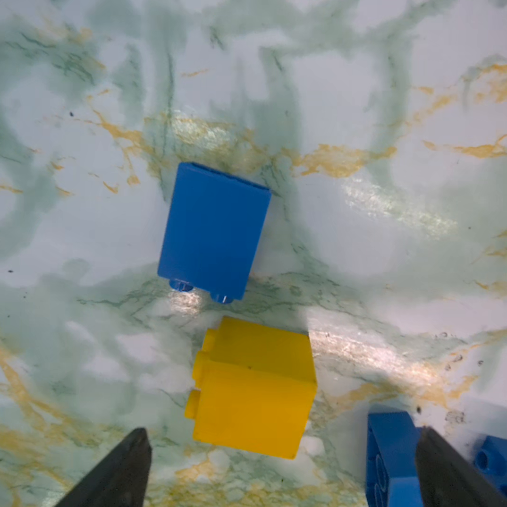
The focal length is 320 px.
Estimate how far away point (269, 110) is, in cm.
11.5
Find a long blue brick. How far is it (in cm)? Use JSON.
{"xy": [392, 485], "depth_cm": 12.4}
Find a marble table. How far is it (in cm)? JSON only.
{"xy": [4, 147], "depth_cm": 11.7}
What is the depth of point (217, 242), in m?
0.112
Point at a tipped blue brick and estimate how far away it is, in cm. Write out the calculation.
Pixel: (213, 230)
Edges: (195, 287), (227, 173)
Size in the image = √((227 − 195)² + (287 − 173)²) = 118 px
Actual size ≈ 4.0 cm
Depth = focal length × actual size / size in the image = 320 × 4.0 / 118 = 10.8 cm
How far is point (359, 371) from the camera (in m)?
0.146
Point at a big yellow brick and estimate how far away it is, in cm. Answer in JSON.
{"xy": [252, 387], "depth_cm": 11.1}
